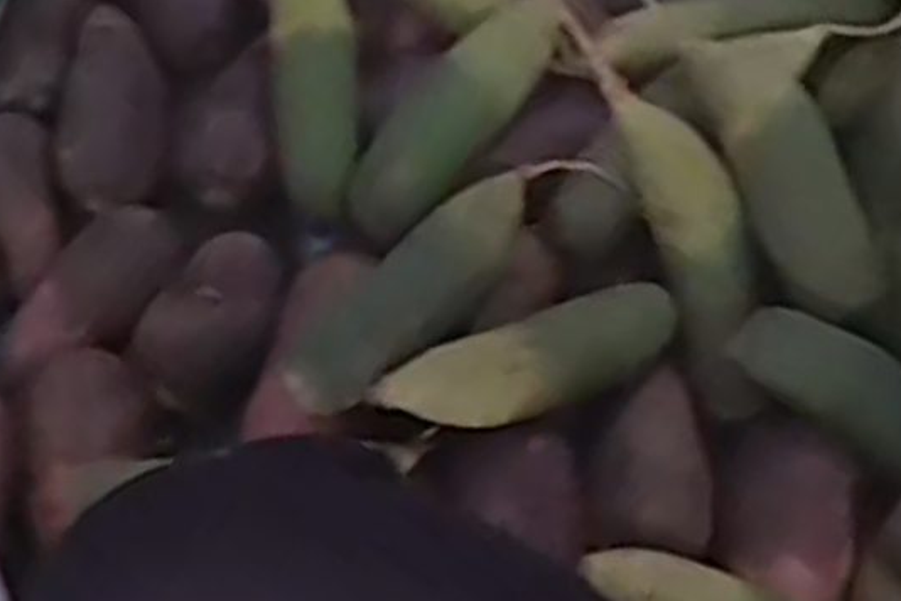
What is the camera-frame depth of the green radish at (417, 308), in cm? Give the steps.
Opposite edges: (298, 402), (524, 181)
True span parallel to the image plane ~ 17.8 cm
Apparent span = sqrt((524 - 298)**2 + (402 - 181)**2) = 316 px
Focal length ~ 1300 px
Depth = focal length * true span / apparent span = 1300 * 17.8 / 316 = 73.2 cm
